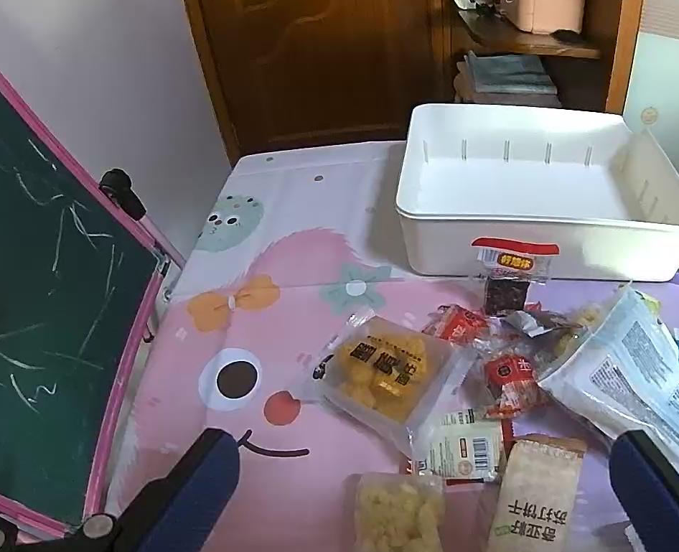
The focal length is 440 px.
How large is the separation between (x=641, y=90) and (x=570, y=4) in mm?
277

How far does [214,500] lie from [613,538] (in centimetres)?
29.7

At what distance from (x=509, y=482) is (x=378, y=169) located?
1.482ft

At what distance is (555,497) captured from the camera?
0.842 ft

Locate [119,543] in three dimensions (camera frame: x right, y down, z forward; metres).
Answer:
(-0.045, 0.049, 0.066)

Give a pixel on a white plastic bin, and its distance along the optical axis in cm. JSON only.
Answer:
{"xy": [601, 250], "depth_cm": 36.8}

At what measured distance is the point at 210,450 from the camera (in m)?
0.098

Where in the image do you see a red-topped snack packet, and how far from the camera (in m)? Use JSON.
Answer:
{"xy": [512, 275], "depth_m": 0.370}

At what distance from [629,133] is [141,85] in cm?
125.8

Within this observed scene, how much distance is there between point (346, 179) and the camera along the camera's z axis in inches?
23.74

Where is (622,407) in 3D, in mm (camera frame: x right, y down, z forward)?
(193, 90, 249)

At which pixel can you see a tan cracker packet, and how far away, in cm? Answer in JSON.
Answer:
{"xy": [534, 522], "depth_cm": 24.7}

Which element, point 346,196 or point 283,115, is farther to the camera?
point 283,115

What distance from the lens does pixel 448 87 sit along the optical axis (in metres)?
1.494

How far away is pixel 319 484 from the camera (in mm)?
319

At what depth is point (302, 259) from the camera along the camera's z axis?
50.2cm

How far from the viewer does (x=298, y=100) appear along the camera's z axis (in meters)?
1.609

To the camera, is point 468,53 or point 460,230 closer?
point 460,230

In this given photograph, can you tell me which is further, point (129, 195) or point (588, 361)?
point (129, 195)

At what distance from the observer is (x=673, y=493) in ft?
0.206
